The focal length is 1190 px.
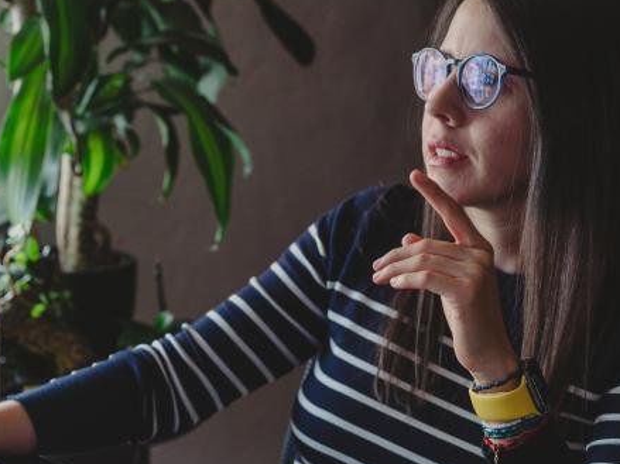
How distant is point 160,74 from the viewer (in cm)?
250

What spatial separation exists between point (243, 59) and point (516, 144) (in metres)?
1.44

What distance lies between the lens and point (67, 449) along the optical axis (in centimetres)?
125

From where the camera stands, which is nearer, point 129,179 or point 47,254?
point 47,254

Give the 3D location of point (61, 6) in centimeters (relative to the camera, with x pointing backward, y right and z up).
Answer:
(-178, -38, 34)

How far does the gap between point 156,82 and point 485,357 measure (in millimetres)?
1082

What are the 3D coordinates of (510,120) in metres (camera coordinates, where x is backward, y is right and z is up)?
(-1.26, 0.21, 0.12)

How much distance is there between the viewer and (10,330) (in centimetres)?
197

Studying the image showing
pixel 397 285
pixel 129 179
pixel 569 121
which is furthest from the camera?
pixel 129 179

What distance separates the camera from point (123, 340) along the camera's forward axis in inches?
80.8

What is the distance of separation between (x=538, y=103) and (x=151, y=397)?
54 cm

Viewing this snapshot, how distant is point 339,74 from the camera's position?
2662 millimetres

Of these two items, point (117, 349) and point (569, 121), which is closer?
point (569, 121)

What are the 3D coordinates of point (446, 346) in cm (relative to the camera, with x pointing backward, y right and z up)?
(-133, 15, -13)

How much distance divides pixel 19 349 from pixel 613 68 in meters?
1.17

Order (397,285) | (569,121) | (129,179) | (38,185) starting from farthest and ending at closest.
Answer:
(129,179) → (38,185) → (569,121) → (397,285)

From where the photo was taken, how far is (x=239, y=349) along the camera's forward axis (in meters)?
1.43

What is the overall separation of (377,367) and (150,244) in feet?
4.54

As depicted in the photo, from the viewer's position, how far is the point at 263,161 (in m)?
2.70

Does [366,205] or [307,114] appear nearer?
[366,205]

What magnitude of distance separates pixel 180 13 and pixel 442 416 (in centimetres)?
99

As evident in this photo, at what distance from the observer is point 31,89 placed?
6.37 ft

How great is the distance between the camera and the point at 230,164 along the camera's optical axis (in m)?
2.07
